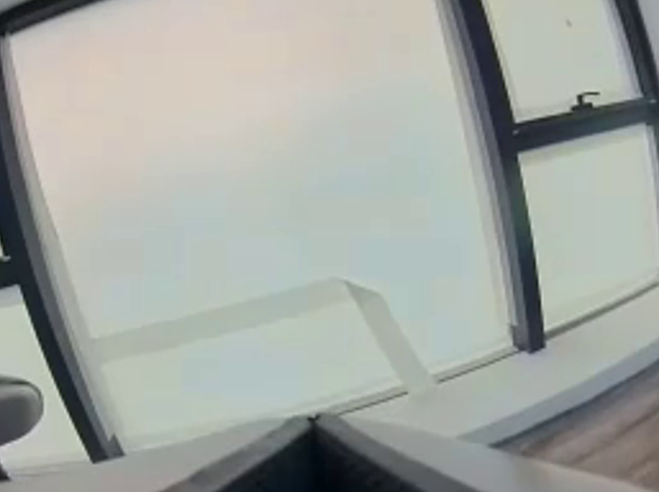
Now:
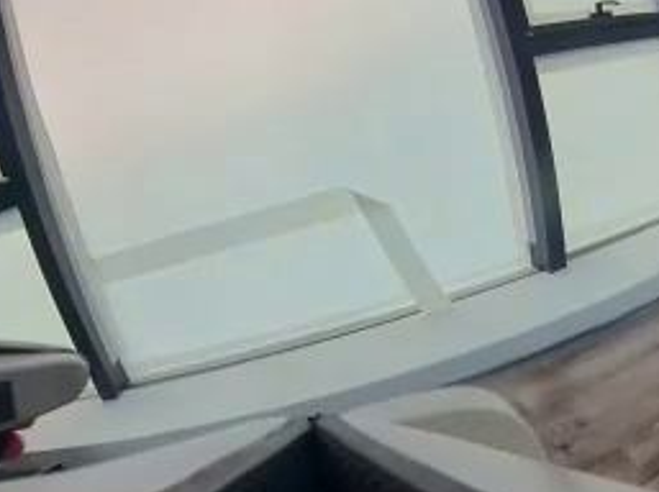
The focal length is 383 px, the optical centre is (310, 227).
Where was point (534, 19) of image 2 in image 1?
[519, 113]
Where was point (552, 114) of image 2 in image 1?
[532, 203]
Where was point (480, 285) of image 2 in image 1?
[464, 366]
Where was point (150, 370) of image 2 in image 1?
[144, 445]
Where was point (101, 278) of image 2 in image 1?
[99, 357]
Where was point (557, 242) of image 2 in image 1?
[537, 323]
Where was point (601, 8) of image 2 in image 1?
[582, 100]
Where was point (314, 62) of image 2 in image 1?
[311, 157]
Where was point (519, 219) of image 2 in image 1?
[501, 302]
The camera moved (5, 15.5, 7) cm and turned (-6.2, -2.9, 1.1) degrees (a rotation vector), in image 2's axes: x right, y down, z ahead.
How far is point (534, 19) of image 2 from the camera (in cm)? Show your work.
Same point in image 1: (519, 113)
Lens distortion: too large to triangulate
Depth by eye ≈ 115.2 cm
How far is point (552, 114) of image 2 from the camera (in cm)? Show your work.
Same point in image 1: (532, 203)
Lens distortion: too large to triangulate
Depth by eye ≈ 123.5 cm
